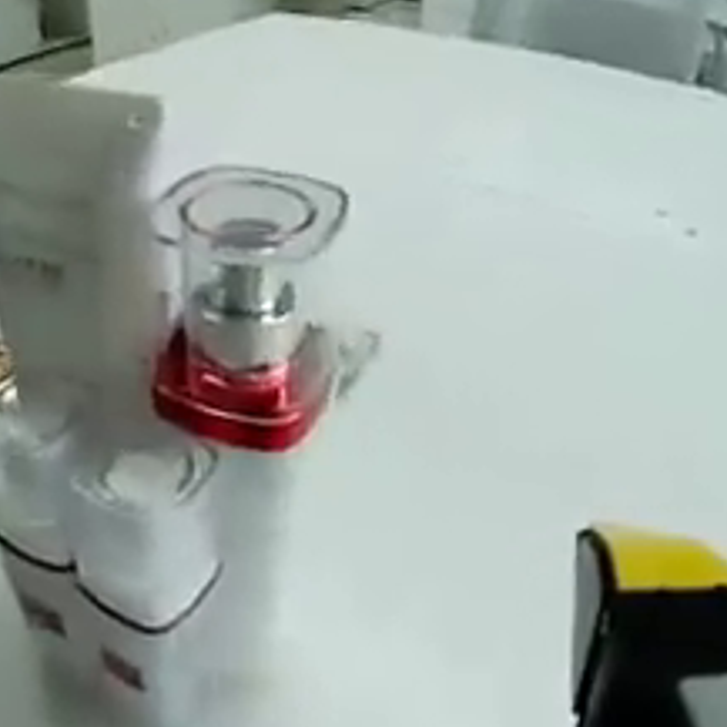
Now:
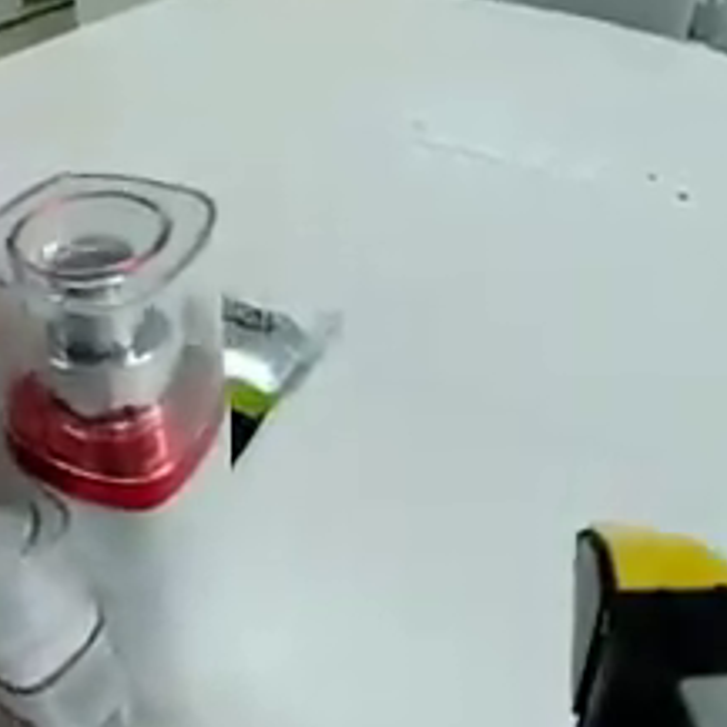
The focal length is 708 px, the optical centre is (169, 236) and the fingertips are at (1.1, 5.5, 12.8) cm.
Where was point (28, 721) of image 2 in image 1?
[135, 671]
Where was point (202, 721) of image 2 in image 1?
[272, 689]
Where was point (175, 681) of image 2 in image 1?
[255, 649]
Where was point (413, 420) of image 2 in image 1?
[450, 429]
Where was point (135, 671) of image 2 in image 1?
[225, 634]
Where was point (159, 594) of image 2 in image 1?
[254, 558]
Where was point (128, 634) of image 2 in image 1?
[227, 594]
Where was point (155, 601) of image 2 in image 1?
[251, 564]
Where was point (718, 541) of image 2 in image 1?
[719, 542]
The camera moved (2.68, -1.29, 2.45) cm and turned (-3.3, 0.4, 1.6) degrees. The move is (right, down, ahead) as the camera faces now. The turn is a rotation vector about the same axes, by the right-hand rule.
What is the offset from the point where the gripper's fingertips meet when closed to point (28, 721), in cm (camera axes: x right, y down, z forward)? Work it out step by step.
In image 1: (135, 671)
Lens distortion: too large to triangulate
Estimated depth ≈ 13.6 cm
Right of the camera ≈ -3.3 cm
Down from the camera ≈ 11.5 cm
Offset = (right, down, depth) − fingertips = (-3.3, 11.5, 13.6) − (1.1, 5.5, 12.8) = (-4.4, 6.0, 0.8) cm
Is that point where the fingertips would close? no
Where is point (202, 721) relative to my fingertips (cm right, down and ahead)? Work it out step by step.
In image 1: (272, 689)
Lens distortion: too large to triangulate
Estimated depth ≈ 18.0 cm
Right of the camera ≈ 1.0 cm
Down from the camera ≈ 14.9 cm
Offset = (right, down, depth) − fingertips = (1.0, 14.9, 18.0) − (1.1, 5.5, 12.8) = (-0.1, 9.4, 5.2) cm
Is that point where the fingertips would close? no
